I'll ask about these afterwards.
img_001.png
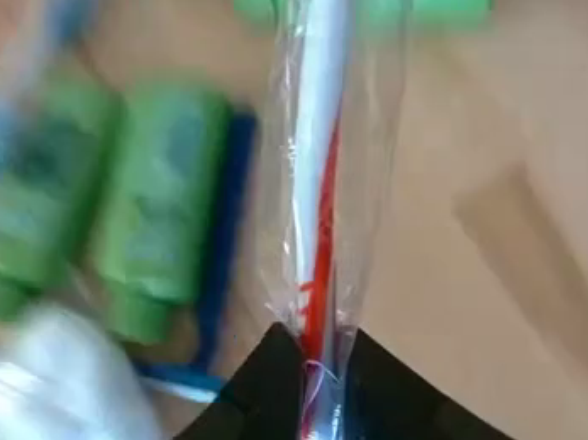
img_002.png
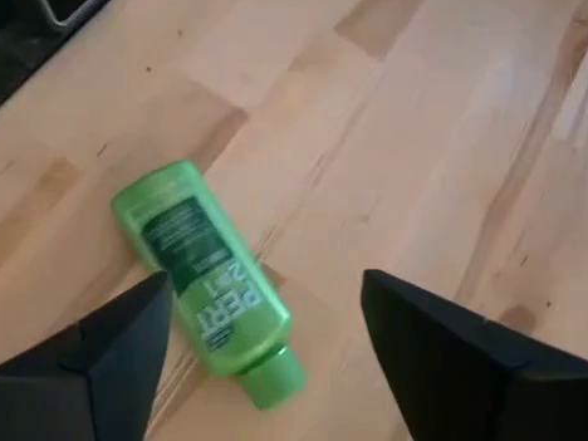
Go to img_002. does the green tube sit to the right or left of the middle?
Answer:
left
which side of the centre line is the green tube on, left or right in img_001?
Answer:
left
